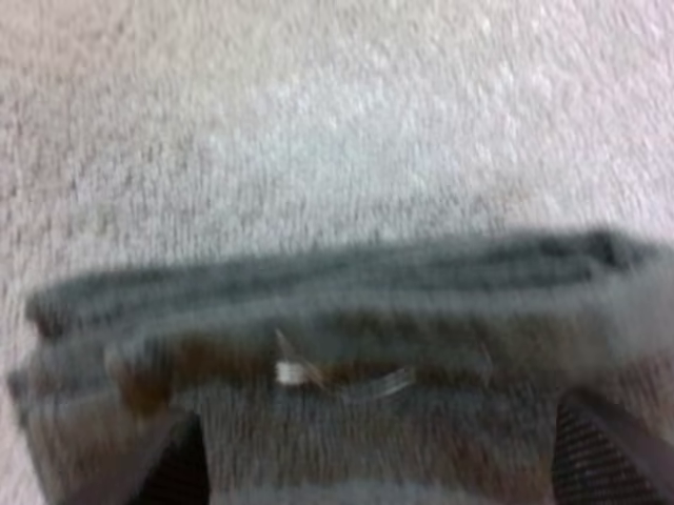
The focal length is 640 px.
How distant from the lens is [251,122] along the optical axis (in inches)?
6.63

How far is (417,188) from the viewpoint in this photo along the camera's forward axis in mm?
168

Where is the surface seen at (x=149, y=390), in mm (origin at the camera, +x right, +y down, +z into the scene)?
(-39, 25, 126)

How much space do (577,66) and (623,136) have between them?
22 mm

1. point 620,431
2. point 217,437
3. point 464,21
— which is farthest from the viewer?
point 464,21

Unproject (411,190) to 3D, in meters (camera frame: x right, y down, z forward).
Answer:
(0.016, -0.019, 0.168)

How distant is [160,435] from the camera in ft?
0.30

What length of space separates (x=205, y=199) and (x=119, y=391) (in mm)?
60

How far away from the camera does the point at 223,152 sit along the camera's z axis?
0.17m

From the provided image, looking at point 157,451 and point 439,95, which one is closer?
point 157,451

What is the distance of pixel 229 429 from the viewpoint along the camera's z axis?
12.7 cm

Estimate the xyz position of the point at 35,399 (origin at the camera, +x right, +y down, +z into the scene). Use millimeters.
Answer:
(-63, 27, 130)

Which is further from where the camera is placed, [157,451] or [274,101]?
[274,101]

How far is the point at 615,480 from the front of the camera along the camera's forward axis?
7.9 centimetres

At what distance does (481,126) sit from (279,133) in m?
0.05

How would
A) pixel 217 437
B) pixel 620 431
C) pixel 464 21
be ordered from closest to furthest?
pixel 620 431
pixel 217 437
pixel 464 21

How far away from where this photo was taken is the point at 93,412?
12.7cm

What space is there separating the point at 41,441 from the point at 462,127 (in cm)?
12.2

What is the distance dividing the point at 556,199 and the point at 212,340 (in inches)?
3.80

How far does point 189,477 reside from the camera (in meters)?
0.10

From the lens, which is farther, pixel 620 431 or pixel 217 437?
pixel 217 437

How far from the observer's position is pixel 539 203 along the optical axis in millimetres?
168

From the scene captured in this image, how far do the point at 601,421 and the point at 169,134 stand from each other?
0.13 meters
